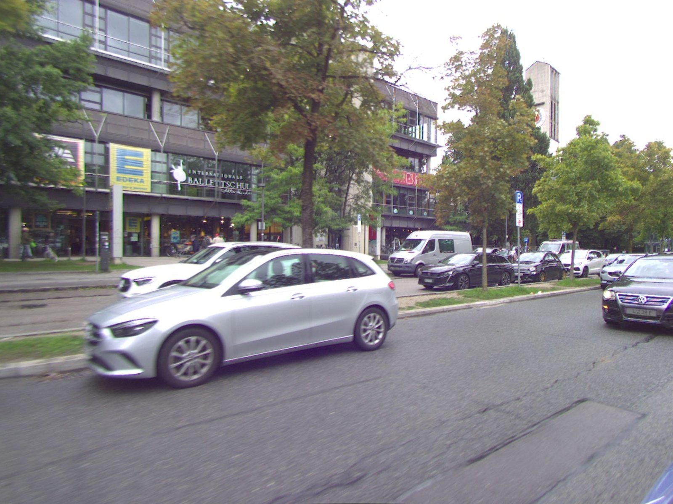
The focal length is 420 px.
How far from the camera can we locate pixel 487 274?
52.2 ft

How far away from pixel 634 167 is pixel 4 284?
2738 cm

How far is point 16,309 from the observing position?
10.9 metres

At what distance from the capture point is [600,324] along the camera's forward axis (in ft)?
27.0

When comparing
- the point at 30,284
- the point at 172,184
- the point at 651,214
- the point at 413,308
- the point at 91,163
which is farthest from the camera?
the point at 172,184

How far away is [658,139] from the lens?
2053 centimetres

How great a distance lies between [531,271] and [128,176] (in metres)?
25.5

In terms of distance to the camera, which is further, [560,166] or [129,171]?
[129,171]

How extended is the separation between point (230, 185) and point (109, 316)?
3685 cm

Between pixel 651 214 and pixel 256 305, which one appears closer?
pixel 256 305

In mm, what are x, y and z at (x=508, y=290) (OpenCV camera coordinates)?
(5882, 1262, 13984)

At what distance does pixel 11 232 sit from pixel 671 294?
31.5 meters

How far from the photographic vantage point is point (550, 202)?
56.0ft

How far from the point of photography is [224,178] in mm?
39497

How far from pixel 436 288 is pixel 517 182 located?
31.5 meters

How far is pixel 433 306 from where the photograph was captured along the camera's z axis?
10.6m

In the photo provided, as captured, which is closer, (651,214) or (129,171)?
(651,214)

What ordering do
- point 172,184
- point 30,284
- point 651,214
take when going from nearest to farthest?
1. point 30,284
2. point 651,214
3. point 172,184

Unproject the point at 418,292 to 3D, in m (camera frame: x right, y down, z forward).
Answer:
(2.87, 1.35, 14.45)

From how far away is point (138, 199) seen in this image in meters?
29.7

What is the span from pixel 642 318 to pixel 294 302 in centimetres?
652

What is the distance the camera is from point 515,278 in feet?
55.7

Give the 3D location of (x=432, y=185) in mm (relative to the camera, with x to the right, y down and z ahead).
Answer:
(3198, -2117, 13650)
